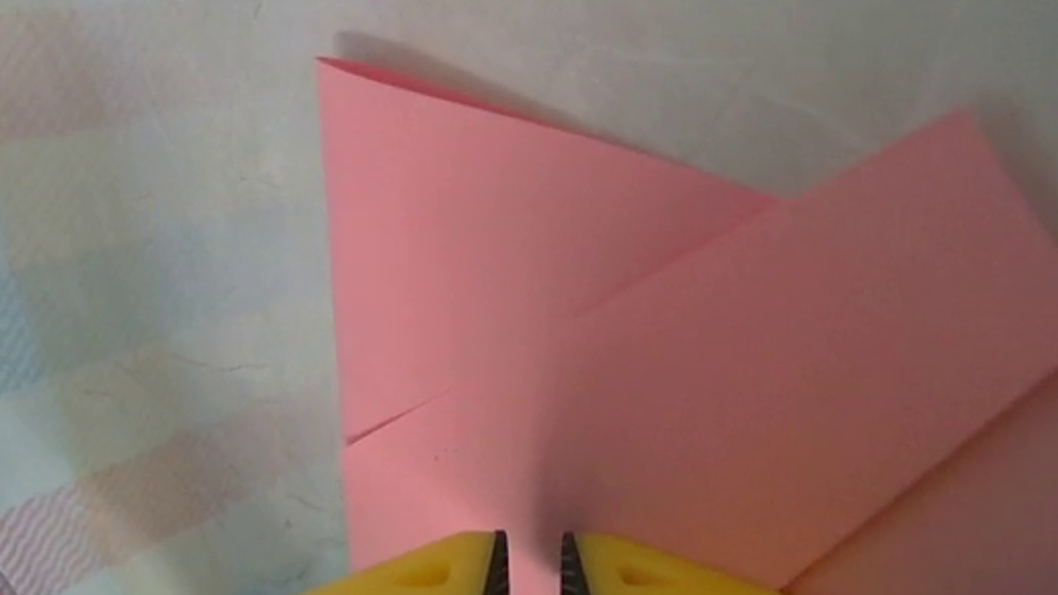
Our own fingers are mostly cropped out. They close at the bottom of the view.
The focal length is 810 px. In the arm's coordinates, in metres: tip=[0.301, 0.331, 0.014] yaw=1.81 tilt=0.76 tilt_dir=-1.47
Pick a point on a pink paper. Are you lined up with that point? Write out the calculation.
Pink paper: pixel (1032, 563)
Spot straight below the gripper: (549, 562)
Gap right in the image ≈ 0.045 m
Gap up in the image ≈ 0.026 m
Image right, in the arm's axes = (cos(yaw), sin(yaw)) = (cos(1.81), sin(1.81)) = (-0.237, 0.972)
Image up, in the arm's axes = (-sin(yaw), cos(yaw)) = (-0.972, -0.237)
Move = gap right × image right + gap up × image up = 0.045 × (-0.237, 0.972) + 0.026 × (-0.972, -0.237) = (-0.036, 0.038) m
Target = tip + move = (0.301, 0.331) + (-0.036, 0.038) = (0.265, 0.369) m
Length of the move = √((-0.036)² + 0.038²) = 0.052 m
Lined up (within 0.02 m)? 0.052 ≥ 0.02, so no
